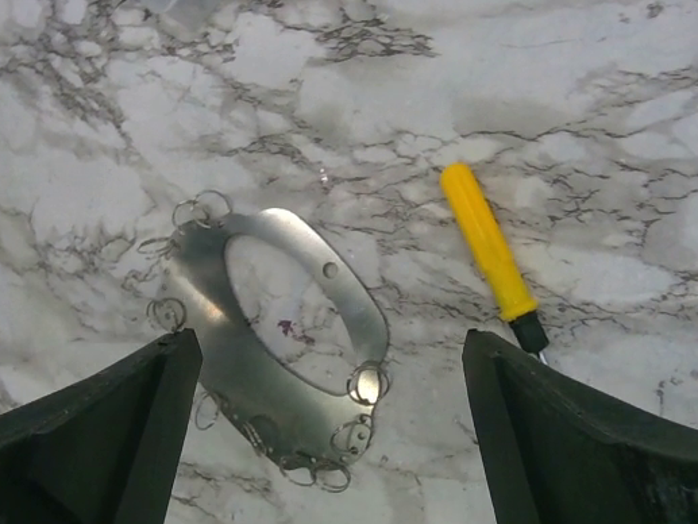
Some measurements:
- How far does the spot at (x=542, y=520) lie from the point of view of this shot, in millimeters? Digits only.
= 91
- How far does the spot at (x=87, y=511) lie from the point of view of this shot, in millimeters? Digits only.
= 88
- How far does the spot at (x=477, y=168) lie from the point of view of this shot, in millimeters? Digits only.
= 273
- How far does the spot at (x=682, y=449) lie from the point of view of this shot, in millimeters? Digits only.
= 67
